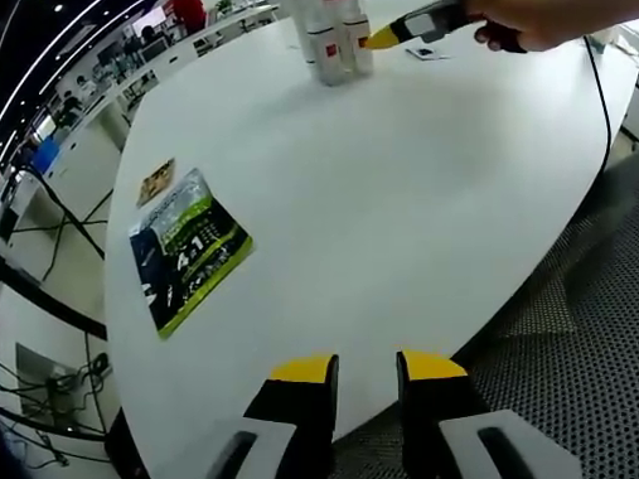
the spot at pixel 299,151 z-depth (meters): 0.249
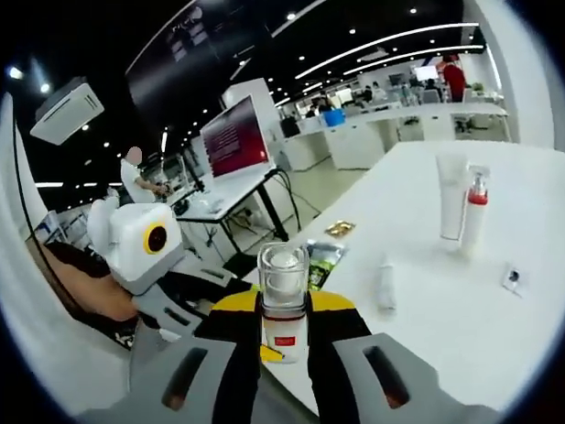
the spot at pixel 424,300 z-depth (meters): 0.218
